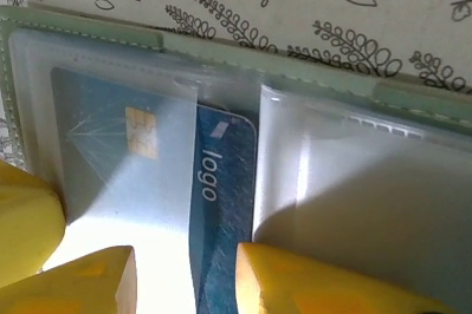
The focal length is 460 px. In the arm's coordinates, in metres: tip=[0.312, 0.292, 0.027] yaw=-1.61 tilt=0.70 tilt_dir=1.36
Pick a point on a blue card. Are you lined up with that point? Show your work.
Blue card: pixel (220, 197)
Going straight down, the gripper lands at: (220, 238)
Gap right in the picture ≈ 0.000 m
Gap up in the picture ≈ 0.011 m
Picture right, in the arm's axes = (cos(yaw), sin(yaw)) = (cos(-1.61), sin(-1.61)) = (-0.039, -0.999)
Picture up, in the arm's axes = (-sin(yaw), cos(yaw)) = (0.999, -0.039)
Move = gap right × picture right + gap up × picture up = 0.000 × (-0.039, -0.999) + 0.011 × (0.999, -0.039) = (0.011, 0.000) m
New position = tip + move = (0.312, 0.292) + (0.011, 0.000) = (0.323, 0.292) m
Length of the move = √(0.011² + 0.000²) = 0.011 m
Lined up (within 0.02 m)? 0.011 < 0.02, so yes
